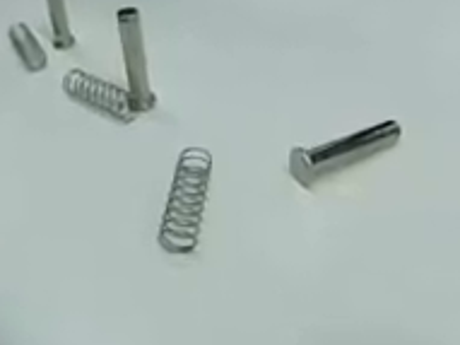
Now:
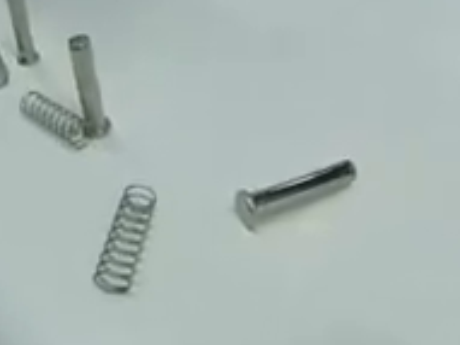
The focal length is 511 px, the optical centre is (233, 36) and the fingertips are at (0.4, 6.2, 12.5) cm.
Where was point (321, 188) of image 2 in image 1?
[371, 145]
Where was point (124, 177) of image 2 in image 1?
[177, 142]
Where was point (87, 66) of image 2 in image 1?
[136, 39]
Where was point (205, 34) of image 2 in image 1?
[237, 15]
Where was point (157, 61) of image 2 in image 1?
[194, 40]
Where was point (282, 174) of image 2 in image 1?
[329, 136]
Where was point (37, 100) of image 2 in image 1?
[80, 77]
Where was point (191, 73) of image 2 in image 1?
[228, 50]
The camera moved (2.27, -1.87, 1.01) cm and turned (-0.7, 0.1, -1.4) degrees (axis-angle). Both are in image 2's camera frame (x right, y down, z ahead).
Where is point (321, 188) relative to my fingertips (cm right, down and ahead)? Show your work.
Same point in image 1: (371, 145)
Lens distortion: small
Without the rotation = (371, 145) rotated by (0.7, -0.1, 1.4) degrees = (367, 142)
Disparity in x = 367 - 321 = 46 px
Pixels from centre = 367 - 233 = 134 px
Depth = (focal length * move right - pixels from centre * move ahead) / disparity = (511 * 2.27 - 134 * 1.01) / 46 = (1159.97 - 135.34) / 46 = 1024.63 / 46 = 22.3 cm
Right of the camera: about 4.0 cm
Down from the camera: about 6.9 cm
From the fingertips = (right, down, depth) - fingertips = (4.0, 6.9, 22.3) - (0.4, 6.2, 12.5) = (3.6, 0.7, 9.8) cm
Between the fingers? no
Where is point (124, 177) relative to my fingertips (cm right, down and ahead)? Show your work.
Same point in image 1: (177, 142)
Lens distortion: too large to triangulate
Depth by eye: about 24.3 cm
Right of the camera: about -5.4 cm
Down from the camera: about 7.0 cm
From the fingertips = (right, down, depth) - fingertips = (-5.4, 7.0, 24.3) - (0.4, 6.2, 12.5) = (-5.8, 0.8, 11.8) cm
Between the fingers? no
